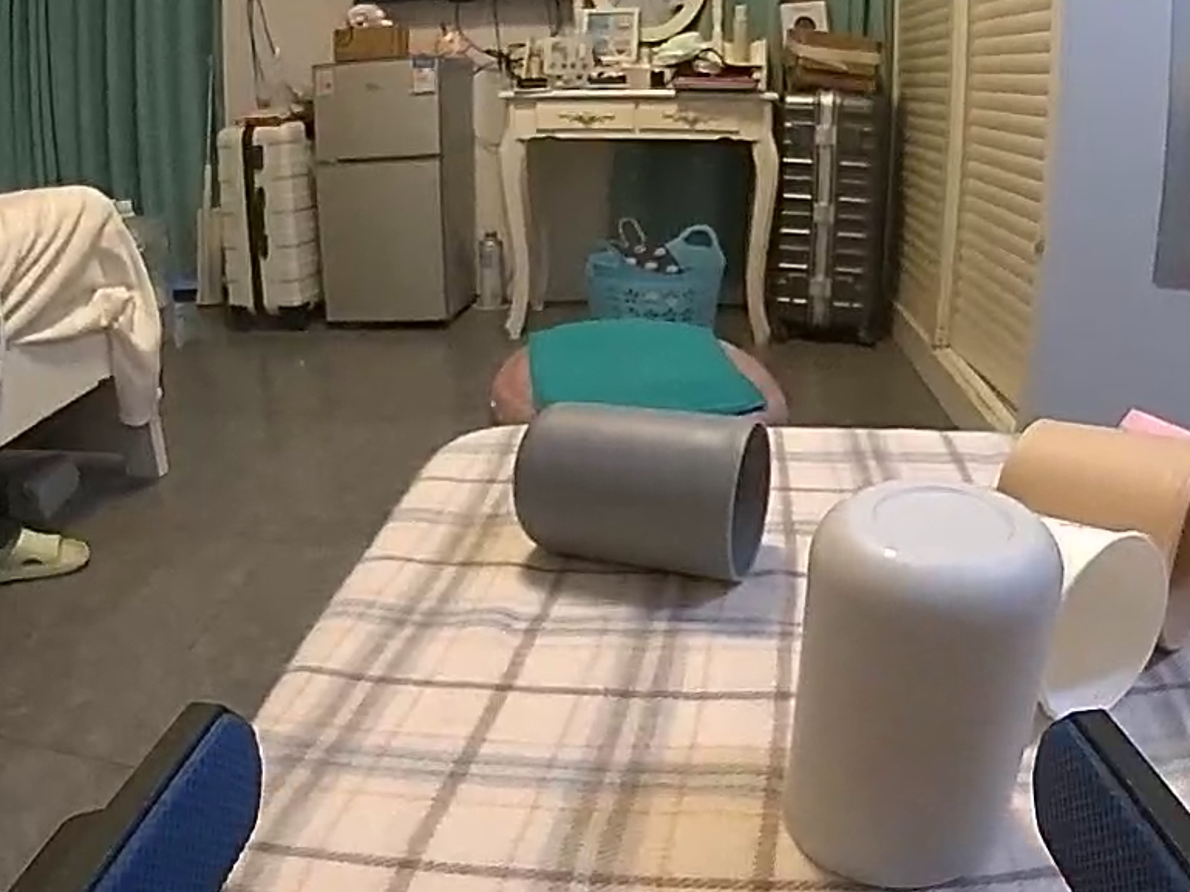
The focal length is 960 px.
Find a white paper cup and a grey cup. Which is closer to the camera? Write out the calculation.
White paper cup: at (1111, 611), depth ≈ 30.7 cm
Grey cup: at (622, 484), depth ≈ 39.6 cm
Depths: 30.7 < 39.6
Closer: white paper cup
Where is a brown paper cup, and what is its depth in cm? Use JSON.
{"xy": [1155, 484], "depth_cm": 32.6}
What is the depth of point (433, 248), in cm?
271.6
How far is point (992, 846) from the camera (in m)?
0.251
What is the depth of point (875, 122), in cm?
245.6
